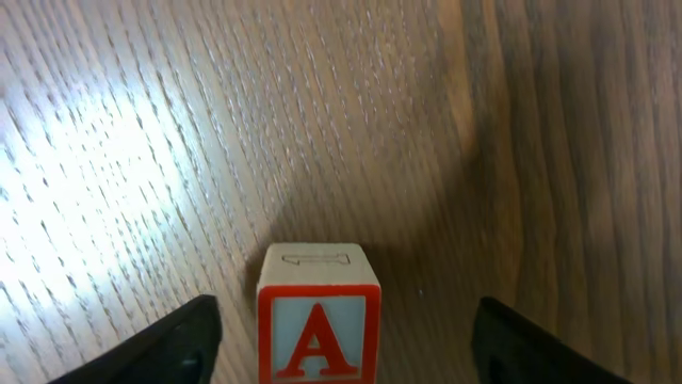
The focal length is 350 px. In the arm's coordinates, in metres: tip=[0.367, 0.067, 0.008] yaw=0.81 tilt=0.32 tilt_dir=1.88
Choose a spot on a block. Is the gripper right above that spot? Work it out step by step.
Block: at (318, 283)
Going straight down, the gripper lands at: (340, 315)
Offset right in the image ≈ -0.007 m
Offset up in the image ≈ 0.014 m
Image right, in the arm's axes = (cos(yaw), sin(yaw)) = (cos(0.81), sin(0.81)) = (0.689, 0.724)
Image up, in the arm's axes = (-sin(yaw), cos(yaw)) = (-0.724, 0.689)
Move = offset right × image right + offset up × image up = -0.007 × (0.689, 0.724) + 0.014 × (-0.724, 0.689) = (-0.015, 0.005) m
Goal = tip + move = (0.367, 0.067) + (-0.015, 0.005) = (0.352, 0.072) m
Length of the move = √((-0.015)² + 0.005²) = 0.016 m
Lined up (within 0.02 m)? 0.016 < 0.02, so yes
